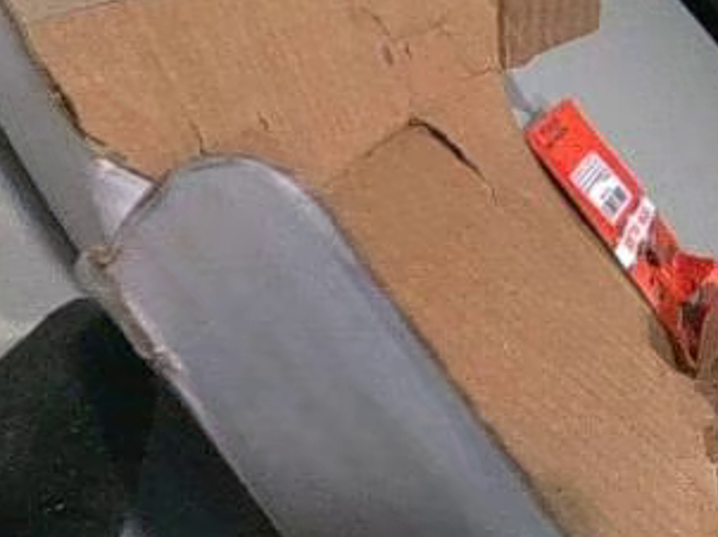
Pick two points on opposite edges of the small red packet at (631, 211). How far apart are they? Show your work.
Real span ≈ 7.2 cm
Endpoints: (556, 107), (703, 312)
Span in pixels = √((703 - 556)² + (312 - 107)²) = 252 px
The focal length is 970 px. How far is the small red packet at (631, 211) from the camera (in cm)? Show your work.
Depth = focal length · real span / span in pixels = 970 · 7.2 / 252 = 27.7 cm
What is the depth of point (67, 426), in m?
0.078
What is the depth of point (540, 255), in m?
0.204
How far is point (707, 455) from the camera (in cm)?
19.5
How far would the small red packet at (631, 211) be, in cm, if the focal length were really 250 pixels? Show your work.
Depth = focal length · real span / span in pixels = 250 · 7.2 / 252 = 7.1 cm
